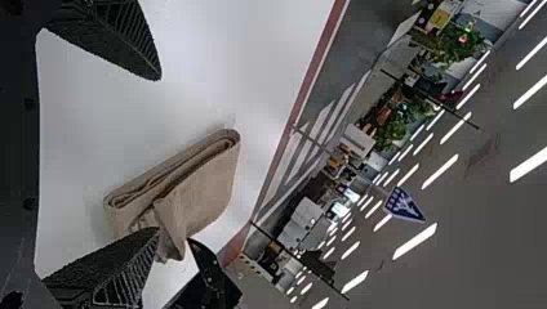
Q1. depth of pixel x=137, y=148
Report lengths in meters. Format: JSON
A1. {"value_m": 0.311}

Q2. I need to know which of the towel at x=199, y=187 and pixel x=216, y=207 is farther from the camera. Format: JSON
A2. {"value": "pixel x=216, y=207"}

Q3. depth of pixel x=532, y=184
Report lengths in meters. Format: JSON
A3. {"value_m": 3.413}

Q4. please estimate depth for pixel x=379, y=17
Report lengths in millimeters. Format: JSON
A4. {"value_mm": 4083}

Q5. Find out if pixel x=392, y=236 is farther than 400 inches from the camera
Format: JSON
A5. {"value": false}

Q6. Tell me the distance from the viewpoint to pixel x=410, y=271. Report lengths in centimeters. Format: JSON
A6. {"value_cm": 462.5}

